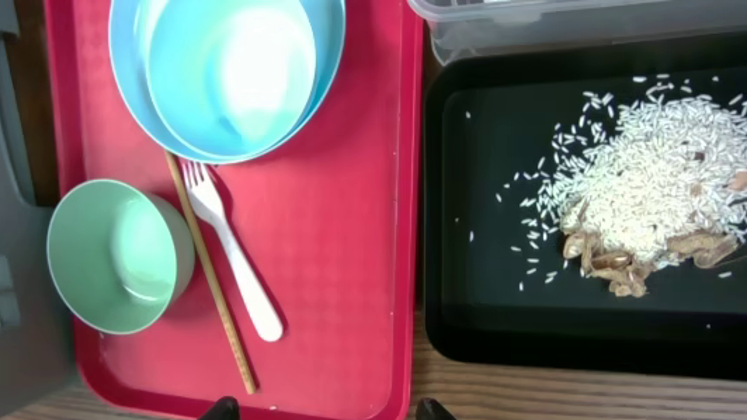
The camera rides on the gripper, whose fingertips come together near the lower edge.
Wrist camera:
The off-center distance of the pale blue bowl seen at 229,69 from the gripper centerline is 74 millimeters to the left.
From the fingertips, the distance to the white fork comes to 286 millimeters.
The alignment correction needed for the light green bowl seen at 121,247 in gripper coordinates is 179 millimeters to the left and 88 millimeters down.
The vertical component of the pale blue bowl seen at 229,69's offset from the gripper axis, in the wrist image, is 54 millimeters up.
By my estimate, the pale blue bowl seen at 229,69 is 338 millimeters from the camera.
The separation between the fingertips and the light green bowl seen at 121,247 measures 346 millimeters.
